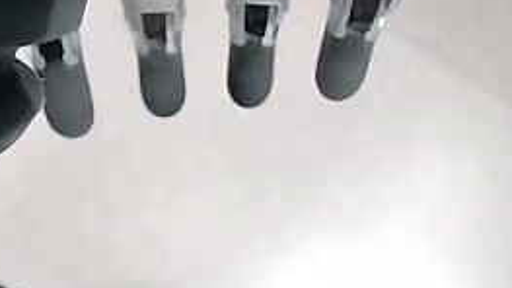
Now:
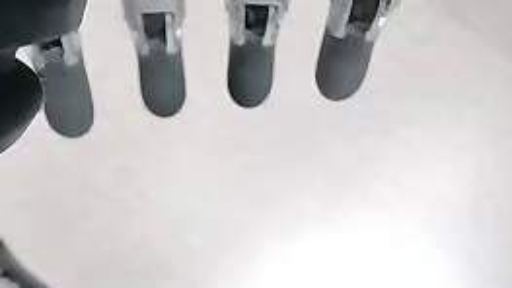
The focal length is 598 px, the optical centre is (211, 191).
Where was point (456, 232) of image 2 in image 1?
[467, 267]
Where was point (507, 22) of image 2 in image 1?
[496, 66]
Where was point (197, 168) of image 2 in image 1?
[217, 226]
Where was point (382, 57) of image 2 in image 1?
[383, 108]
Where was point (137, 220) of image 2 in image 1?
[164, 280]
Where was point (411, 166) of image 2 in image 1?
[419, 208]
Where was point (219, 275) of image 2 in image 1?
out of view
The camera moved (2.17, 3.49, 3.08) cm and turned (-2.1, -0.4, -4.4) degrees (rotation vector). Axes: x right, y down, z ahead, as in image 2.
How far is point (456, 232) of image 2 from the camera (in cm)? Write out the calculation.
Same point in image 1: (467, 267)
Lens distortion: small
Without the rotation = (467, 267) rotated by (2.1, 0.4, 4.4) degrees = (465, 265)
Shift in y = 265 - 232 = 33 px
Pixels from centre = 265 - 191 = 74 px
Depth = (focal length * move down - pixels from centre * move ahead) / shift = (598 * 3.49 - 74 * 3.08) / 33 = (2087.02 - 227.92) / 33 = 1859.1 / 33 = 56.3 cm
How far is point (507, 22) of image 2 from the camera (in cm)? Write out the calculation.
Same point in image 1: (496, 66)
Lens distortion: small
Without the rotation = (496, 66) rotated by (2.1, 0.4, 4.4) degrees = (513, 65)
Shift in y = 65 - 22 = 43 px
Pixels from centre = 65 - 191 = -126 px
Depth = (focal length * move down - pixels from centre * move ahead) / shift = (598 * 3.49 - (-126) * 3.08) / 43 = (2087.02 - (-388.08)) / 43 = 2475.1 / 43 = 57.6 cm
